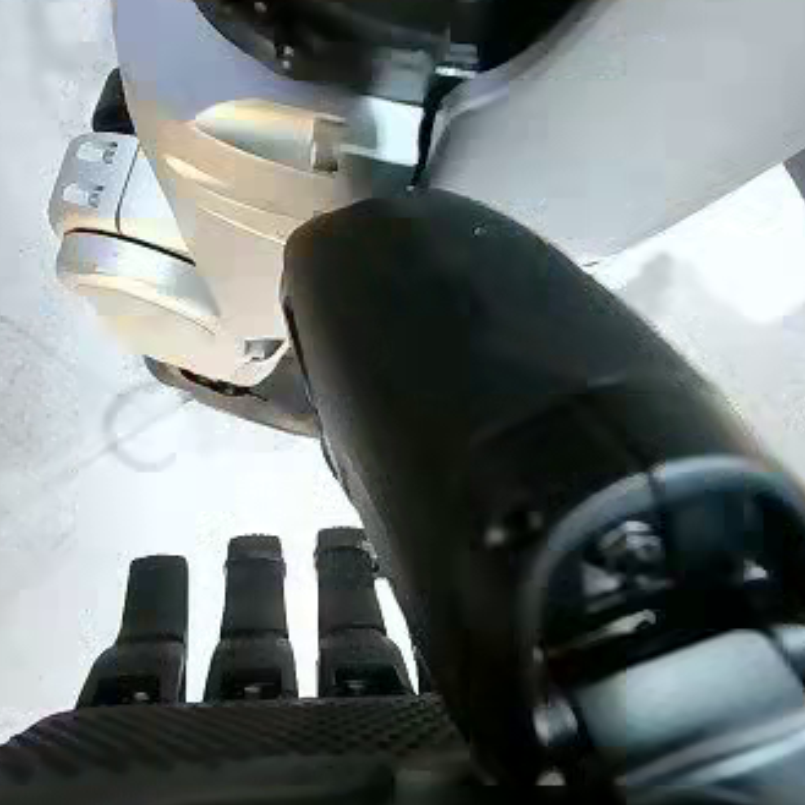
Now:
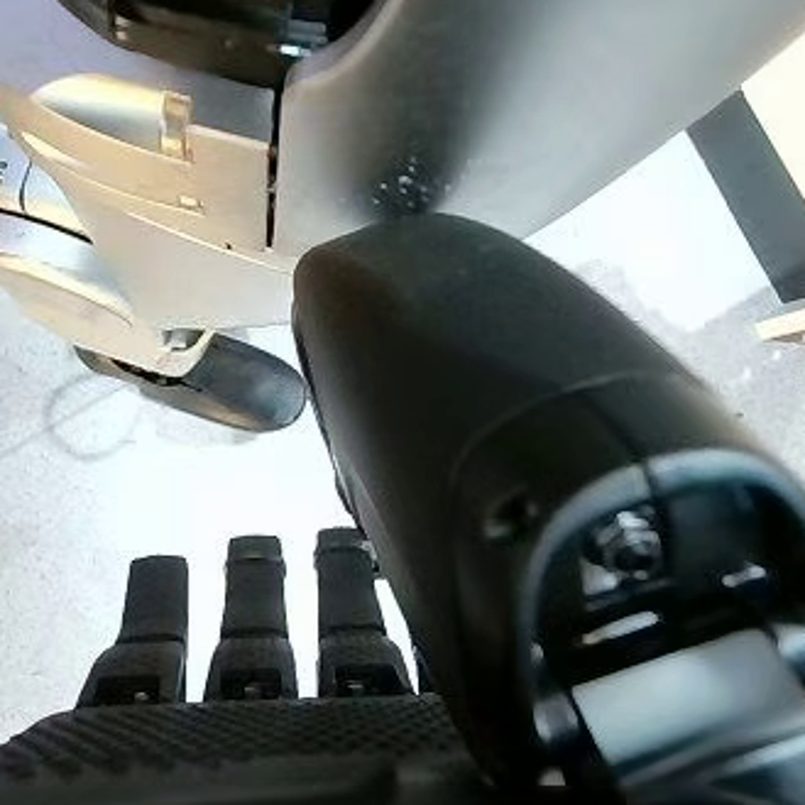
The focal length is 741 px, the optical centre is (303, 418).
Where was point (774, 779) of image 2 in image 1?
on the gripper
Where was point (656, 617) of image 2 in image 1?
on the gripper
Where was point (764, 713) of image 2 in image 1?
on the gripper
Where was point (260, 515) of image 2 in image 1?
hidden
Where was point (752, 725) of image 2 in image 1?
on the gripper
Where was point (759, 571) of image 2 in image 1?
on the gripper
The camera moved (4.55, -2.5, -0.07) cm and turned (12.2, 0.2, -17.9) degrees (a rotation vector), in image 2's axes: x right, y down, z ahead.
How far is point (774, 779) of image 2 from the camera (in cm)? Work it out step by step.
Match in image 1: it moves with the camera, so can't triangulate
Depth ≈ 4.8 cm
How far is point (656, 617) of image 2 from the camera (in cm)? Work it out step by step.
Match in image 1: it moves with the camera, so can't triangulate
Depth ≈ 5.2 cm
